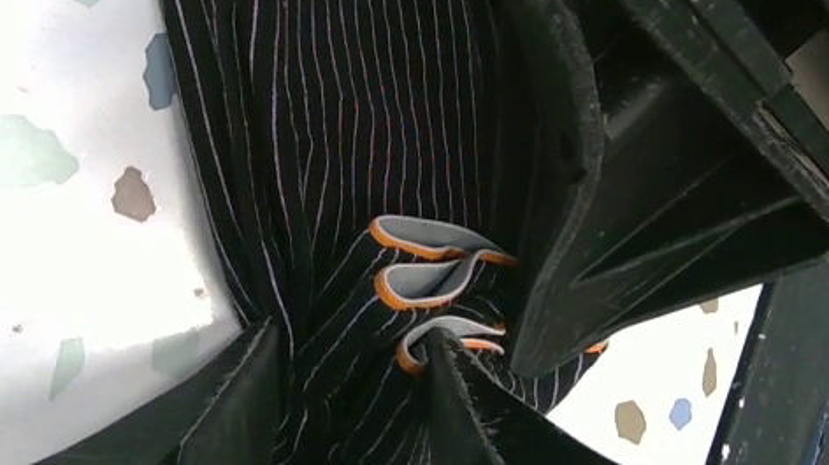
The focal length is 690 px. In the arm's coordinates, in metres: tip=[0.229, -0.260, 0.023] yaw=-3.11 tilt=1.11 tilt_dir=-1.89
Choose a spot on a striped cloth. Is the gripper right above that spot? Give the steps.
Striped cloth: pixel (353, 99)
Spot straight below the gripper: (353, 344)
Gap right in the picture ≈ 0.004 m
Gap up in the picture ≈ 0.058 m
Picture right, in the arm's axes = (cos(yaw), sin(yaw)) = (cos(-3.11), sin(-3.11)) = (-1.000, -0.032)
Picture up, in the arm's axes = (-sin(yaw), cos(yaw)) = (0.032, -1.000)
Move = gap right × picture right + gap up × picture up = 0.004 × (-1.000, -0.032) + 0.058 × (0.032, -1.000) = (-0.002, -0.058) m
Target = tip + move = (0.229, -0.260) + (-0.002, -0.058) = (0.227, -0.318) m
Length of the move = √((-0.002)² + (-0.058)²) = 0.058 m
Lined up (within 0.02 m)? 0.058 ≥ 0.02, so no
